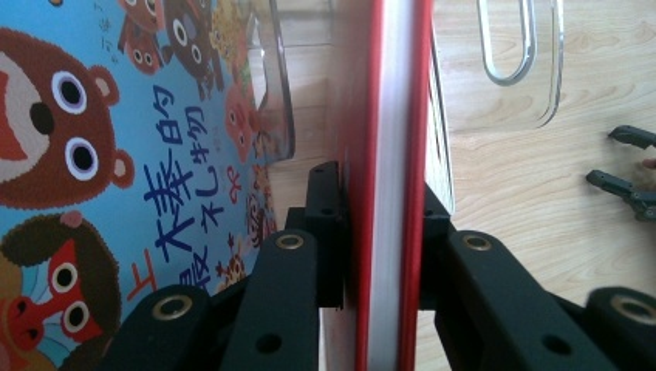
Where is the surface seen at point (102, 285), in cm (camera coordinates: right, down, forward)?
(-6.5, 2.9, 9.7)

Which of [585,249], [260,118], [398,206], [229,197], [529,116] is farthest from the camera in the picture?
[585,249]

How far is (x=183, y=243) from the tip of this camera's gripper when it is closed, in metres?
0.079

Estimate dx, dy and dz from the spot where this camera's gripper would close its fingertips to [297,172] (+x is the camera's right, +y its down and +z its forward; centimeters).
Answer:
(-3.6, -1.8, 19.1)

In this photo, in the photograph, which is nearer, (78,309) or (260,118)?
(78,309)

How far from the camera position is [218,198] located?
0.604ft

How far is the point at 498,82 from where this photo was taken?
23.8 centimetres

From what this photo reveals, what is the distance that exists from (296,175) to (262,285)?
24.5cm

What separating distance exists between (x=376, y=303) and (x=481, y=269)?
2.2cm

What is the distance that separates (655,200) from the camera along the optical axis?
1.207 ft

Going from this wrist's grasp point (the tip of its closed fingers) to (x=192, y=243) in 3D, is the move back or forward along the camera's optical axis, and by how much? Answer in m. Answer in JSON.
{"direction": "forward", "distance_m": 0.037}

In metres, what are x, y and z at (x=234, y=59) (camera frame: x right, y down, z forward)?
(-0.066, -0.090, 0.239)

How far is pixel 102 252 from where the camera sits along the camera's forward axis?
0.098 metres

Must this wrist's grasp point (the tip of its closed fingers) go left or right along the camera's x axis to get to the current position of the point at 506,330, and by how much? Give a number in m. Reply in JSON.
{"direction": "right", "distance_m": 0.016}

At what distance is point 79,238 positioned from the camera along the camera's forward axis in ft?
0.297

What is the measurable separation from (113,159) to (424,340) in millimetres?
344

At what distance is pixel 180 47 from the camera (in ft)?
0.529

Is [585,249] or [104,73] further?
[585,249]

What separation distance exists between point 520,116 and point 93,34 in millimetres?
403

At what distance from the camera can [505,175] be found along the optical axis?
0.373 metres

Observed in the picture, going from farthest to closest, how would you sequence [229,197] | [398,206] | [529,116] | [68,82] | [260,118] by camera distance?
[529,116] > [260,118] > [229,197] > [68,82] > [398,206]

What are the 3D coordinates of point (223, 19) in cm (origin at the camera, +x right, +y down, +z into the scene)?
(-7.0, -11.4, 22.8)

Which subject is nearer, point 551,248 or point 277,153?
point 277,153

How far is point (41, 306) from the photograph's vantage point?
0.078 m

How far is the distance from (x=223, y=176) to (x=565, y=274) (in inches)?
16.77

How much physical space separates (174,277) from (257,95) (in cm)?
19.3

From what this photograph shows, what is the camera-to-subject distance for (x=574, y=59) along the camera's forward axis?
402 mm
